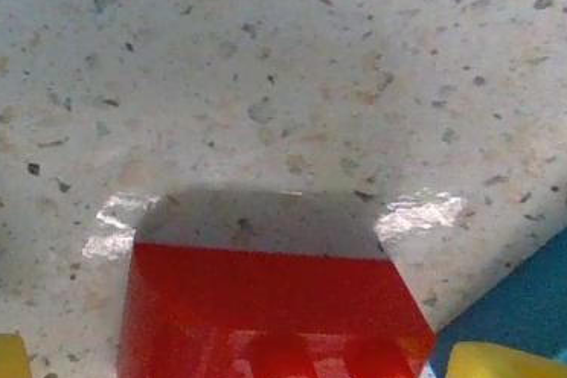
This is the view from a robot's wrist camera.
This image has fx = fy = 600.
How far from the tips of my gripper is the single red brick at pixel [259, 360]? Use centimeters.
0.5 centimeters
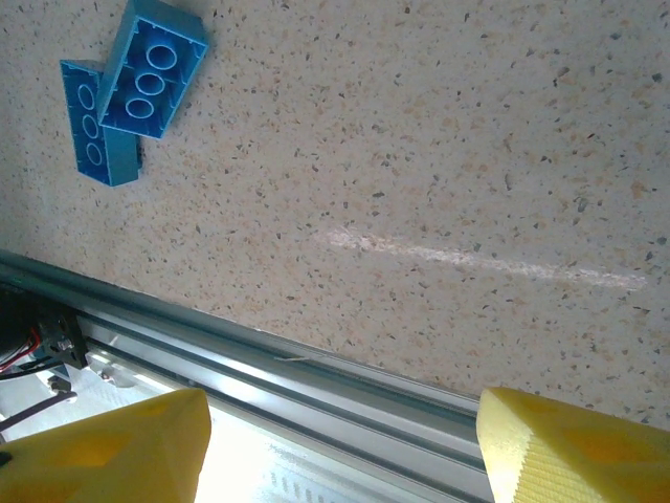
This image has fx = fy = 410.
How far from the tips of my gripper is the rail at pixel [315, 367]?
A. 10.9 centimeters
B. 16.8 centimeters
B. 16.8 centimeters
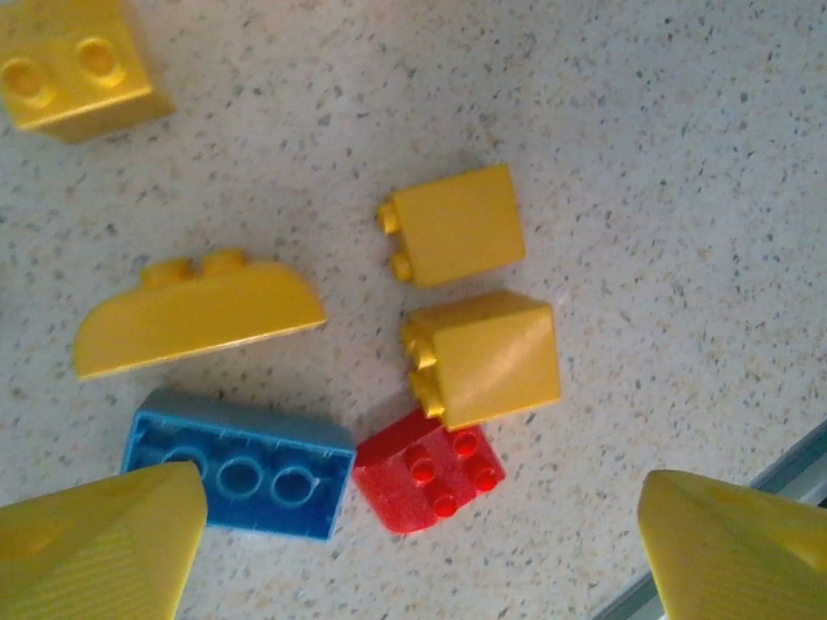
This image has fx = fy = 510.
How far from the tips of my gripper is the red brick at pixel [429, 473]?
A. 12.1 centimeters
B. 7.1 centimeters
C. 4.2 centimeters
B. 7.1 centimeters
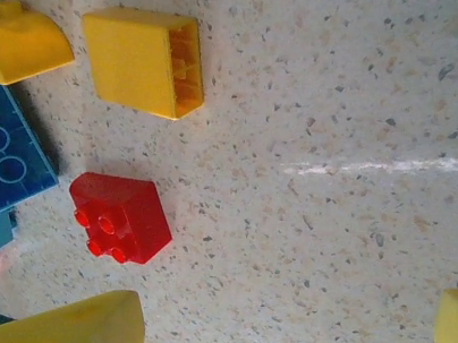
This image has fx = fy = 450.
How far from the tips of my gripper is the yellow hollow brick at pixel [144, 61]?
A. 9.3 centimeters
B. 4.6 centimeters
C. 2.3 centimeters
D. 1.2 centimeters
A. 9.3 centimeters
